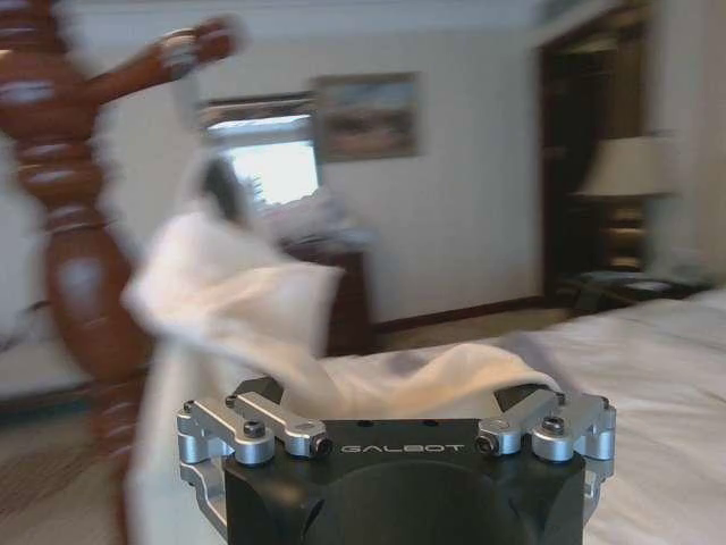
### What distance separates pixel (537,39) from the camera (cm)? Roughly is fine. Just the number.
327

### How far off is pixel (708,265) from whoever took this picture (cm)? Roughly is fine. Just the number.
223

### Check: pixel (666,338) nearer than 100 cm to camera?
nope

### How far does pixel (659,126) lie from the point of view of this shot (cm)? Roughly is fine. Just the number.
241

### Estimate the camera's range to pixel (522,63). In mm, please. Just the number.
3391

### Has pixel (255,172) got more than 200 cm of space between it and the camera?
yep

